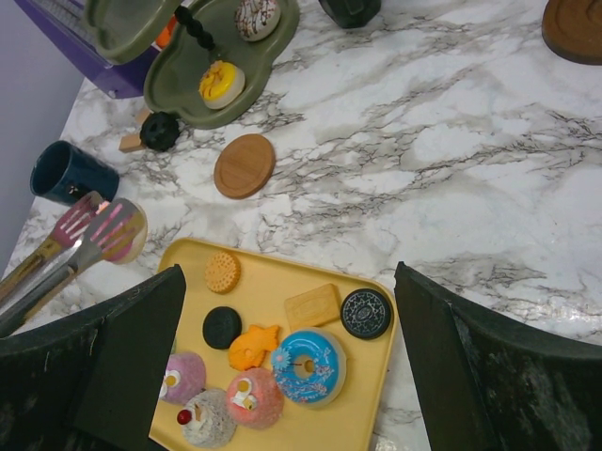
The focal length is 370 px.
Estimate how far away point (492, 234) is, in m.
0.323
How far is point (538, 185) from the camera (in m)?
0.320
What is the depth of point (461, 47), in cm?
39.8
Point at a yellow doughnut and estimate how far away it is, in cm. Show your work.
Pixel: (218, 83)
Edges: (205, 103), (236, 67)
Size in pixels = sqrt((236 - 205)**2 + (103 - 67)**2) = 48 px
Actual size ~ 6.6 cm
Depth = focal length * actual size / size in pixels = 370 * 6.6 / 48 = 50.9 cm
